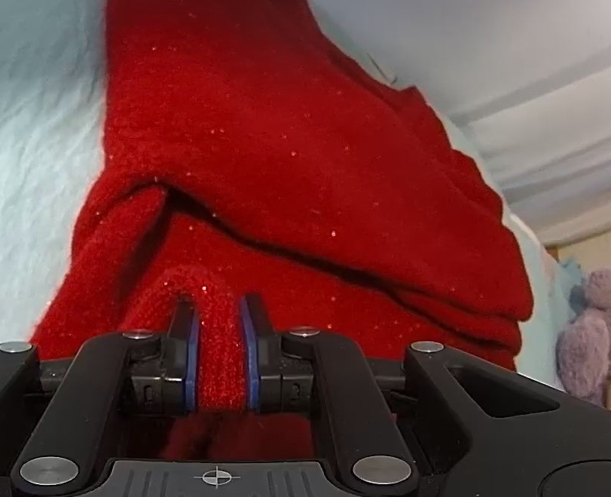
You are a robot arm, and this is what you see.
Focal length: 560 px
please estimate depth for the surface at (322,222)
31.8 cm from the camera.
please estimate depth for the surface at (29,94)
22.1 cm from the camera.
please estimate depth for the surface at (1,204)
19.7 cm from the camera.
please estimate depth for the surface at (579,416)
7.4 cm from the camera.
